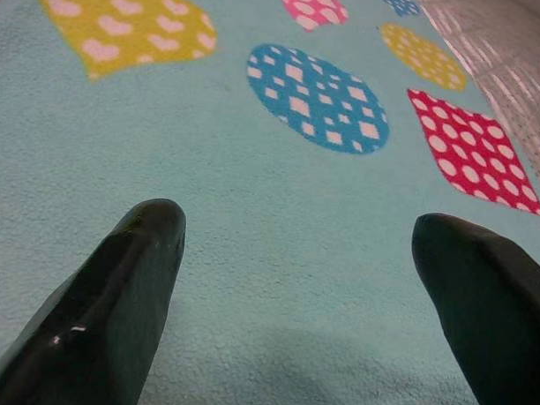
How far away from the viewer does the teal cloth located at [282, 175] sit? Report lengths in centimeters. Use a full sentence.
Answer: The teal cloth located at [282, 175] appears at a camera distance of 21.2 cm.
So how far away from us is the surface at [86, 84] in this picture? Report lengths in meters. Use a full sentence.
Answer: In this image, the depth of the surface at [86, 84] is roughly 0.192 m.
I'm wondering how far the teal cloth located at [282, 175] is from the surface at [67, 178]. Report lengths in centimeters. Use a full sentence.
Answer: Taking depth into account, the surface at [67, 178] and the teal cloth located at [282, 175] are 11.1 cm apart.
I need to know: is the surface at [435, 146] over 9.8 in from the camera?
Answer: Yes.
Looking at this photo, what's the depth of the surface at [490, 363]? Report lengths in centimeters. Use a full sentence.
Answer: The depth of the surface at [490, 363] is 6.9 cm.
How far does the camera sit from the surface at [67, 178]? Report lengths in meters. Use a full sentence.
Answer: The surface at [67, 178] sits 0.153 m from the camera.
